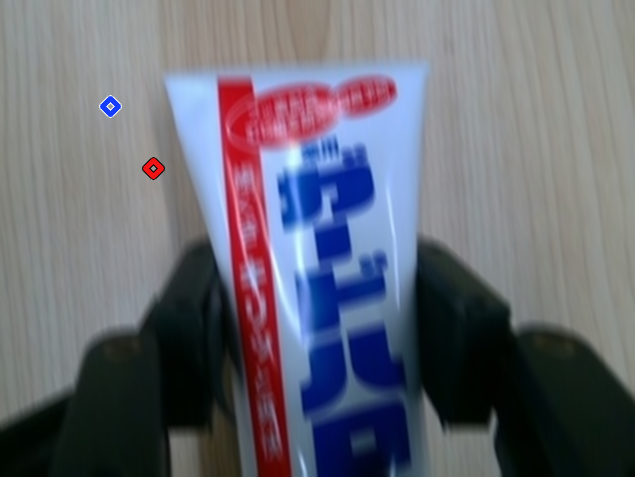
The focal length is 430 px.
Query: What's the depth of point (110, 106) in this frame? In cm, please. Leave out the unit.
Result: 10.7
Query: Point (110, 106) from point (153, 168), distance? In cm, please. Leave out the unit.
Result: 2.0
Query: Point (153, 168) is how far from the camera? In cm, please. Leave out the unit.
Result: 10.9
